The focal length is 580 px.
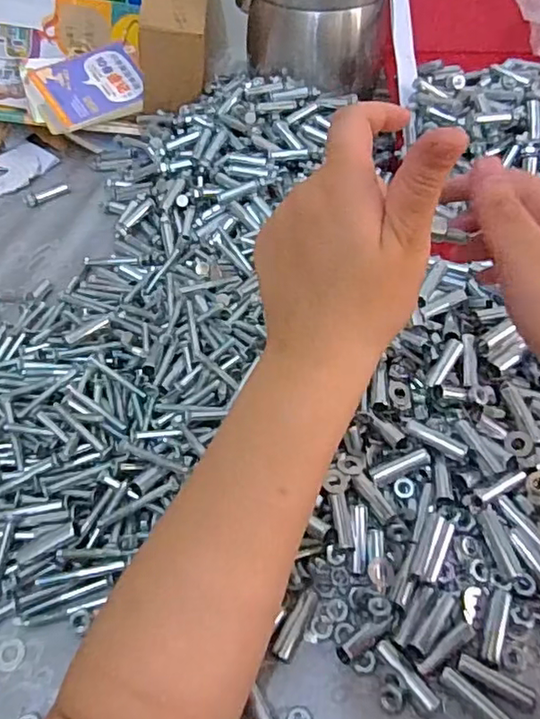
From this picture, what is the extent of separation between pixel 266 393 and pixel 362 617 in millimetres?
174

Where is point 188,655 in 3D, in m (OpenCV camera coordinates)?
(-0.034, 0.120, 0.250)

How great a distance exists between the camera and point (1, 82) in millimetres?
672

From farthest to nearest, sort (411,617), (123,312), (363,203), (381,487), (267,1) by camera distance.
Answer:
1. (267,1)
2. (123,312)
3. (381,487)
4. (411,617)
5. (363,203)

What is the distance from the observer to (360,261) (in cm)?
23.5

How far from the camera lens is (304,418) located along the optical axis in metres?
0.246

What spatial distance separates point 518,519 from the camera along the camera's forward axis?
37.7cm

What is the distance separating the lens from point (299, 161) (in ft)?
1.882

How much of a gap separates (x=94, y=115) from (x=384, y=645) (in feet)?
1.974

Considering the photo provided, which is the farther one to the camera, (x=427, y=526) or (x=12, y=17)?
(x=12, y=17)

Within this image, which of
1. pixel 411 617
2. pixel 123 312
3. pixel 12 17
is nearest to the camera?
pixel 411 617

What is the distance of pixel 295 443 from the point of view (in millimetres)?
247

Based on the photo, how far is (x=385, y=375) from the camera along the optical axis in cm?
41.8

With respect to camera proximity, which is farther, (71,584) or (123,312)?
(123,312)

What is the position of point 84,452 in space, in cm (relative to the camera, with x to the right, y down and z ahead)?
(-12.7, 6.2, 39.8)

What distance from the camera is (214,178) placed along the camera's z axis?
0.581m

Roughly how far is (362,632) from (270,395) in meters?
0.173

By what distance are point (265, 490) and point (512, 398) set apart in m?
0.222

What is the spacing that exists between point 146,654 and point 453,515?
208 millimetres

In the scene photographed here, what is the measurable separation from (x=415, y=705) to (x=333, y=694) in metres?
0.043

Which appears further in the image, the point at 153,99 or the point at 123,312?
the point at 153,99

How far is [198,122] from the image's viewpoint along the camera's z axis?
615 mm

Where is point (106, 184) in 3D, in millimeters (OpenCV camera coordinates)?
(-186, -200, 633)
